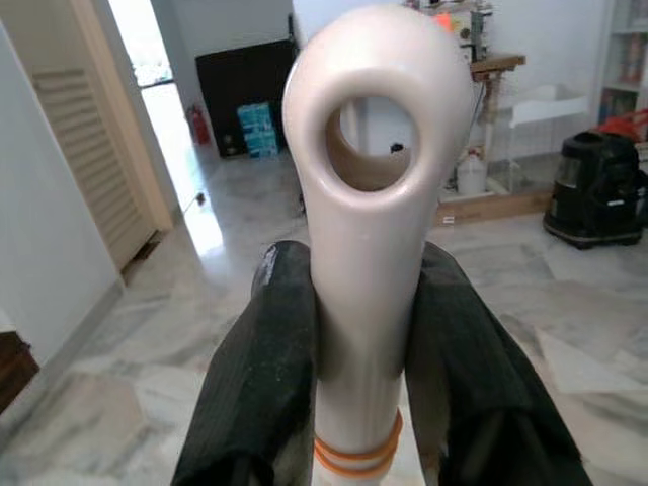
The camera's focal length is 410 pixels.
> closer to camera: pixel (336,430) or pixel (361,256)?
pixel (361,256)
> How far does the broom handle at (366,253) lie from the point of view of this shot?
6.6 cm
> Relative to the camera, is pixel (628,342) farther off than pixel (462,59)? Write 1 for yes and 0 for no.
1
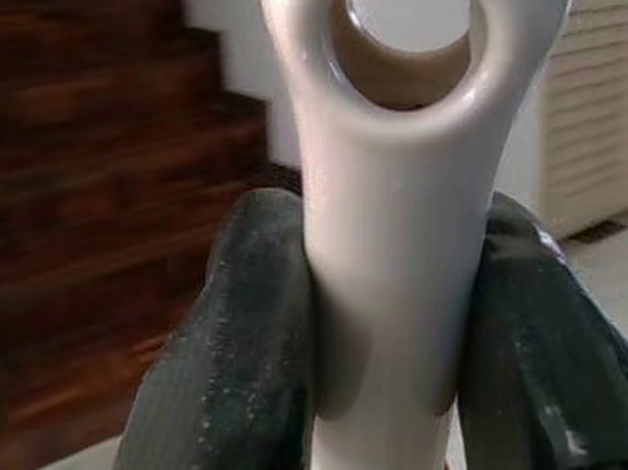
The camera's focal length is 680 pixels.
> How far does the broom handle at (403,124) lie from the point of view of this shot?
6.4 cm
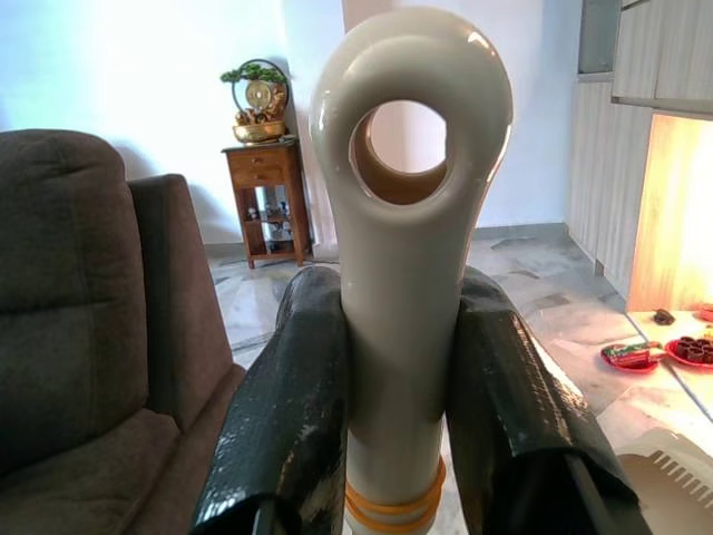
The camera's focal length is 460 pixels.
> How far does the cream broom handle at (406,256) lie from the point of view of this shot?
6.6 cm
